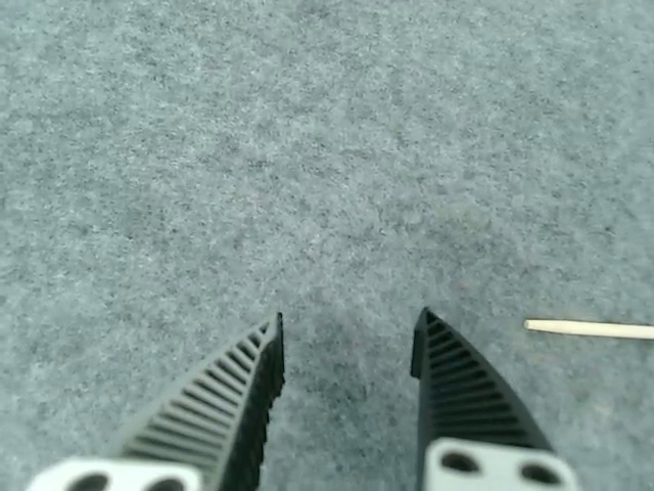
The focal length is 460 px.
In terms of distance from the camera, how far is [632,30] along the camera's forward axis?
23.2 centimetres

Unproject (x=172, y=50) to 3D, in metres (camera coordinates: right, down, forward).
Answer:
(-0.064, -0.083, 0.195)

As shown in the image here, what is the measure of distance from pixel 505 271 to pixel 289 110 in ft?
0.358

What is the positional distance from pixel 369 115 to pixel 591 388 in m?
0.137

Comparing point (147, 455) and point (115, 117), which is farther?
point (115, 117)

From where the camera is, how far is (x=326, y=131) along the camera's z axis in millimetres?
192

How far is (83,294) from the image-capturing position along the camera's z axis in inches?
6.32

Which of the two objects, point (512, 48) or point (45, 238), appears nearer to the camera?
point (45, 238)

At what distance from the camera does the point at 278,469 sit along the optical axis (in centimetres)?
15.1

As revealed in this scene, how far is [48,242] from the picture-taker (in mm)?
165

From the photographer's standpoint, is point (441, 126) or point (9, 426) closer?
point (9, 426)

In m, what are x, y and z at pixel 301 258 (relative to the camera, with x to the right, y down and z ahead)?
(-0.009, 0.004, 0.174)

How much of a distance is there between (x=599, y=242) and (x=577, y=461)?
8.6cm

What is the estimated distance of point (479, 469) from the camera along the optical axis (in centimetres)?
7.2

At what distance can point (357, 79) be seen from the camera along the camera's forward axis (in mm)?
202

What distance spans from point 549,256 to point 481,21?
117 mm

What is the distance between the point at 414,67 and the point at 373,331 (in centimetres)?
12.1

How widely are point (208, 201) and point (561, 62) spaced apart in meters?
0.175

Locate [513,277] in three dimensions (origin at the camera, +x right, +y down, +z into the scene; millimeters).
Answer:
(74, 12, 181)

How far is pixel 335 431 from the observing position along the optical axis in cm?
15.6

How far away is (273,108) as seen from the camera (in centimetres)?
19.3

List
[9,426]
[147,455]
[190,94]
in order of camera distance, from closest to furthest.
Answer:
[147,455] < [9,426] < [190,94]

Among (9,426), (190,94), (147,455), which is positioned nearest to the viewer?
(147,455)
